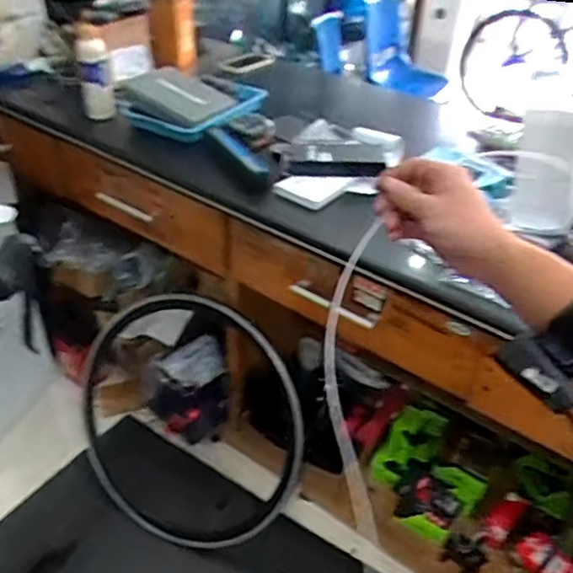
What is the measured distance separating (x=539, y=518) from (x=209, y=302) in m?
0.952

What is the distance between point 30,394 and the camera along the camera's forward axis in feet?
5.650

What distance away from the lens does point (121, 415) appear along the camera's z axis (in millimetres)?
1801

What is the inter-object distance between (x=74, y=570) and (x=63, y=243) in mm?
829

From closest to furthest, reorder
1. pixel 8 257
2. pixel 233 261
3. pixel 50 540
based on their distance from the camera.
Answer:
1. pixel 8 257
2. pixel 233 261
3. pixel 50 540

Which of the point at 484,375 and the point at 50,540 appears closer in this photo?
the point at 484,375

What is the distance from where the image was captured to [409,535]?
55.76 inches

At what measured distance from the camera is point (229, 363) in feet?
4.924

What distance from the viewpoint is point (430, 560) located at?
4.609ft

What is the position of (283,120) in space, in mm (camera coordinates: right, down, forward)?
(-7, -415, 1457)

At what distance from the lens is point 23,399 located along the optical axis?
1.692m

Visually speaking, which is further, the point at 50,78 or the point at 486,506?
the point at 50,78

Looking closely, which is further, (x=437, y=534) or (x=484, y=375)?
(x=437, y=534)

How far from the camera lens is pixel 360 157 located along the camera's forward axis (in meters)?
1.314

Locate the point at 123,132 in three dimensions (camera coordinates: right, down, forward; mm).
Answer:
(-387, -365, 1379)

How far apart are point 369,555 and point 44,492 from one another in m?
0.841

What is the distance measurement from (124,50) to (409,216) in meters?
1.457

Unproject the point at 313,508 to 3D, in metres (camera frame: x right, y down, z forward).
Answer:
(0.073, 0.594, 1.555)

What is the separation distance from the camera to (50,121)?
5.021ft

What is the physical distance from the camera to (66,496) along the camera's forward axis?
1479mm

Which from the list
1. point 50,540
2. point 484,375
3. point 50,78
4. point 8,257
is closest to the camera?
point 8,257

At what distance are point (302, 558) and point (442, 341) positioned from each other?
752mm

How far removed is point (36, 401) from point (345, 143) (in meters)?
1.173
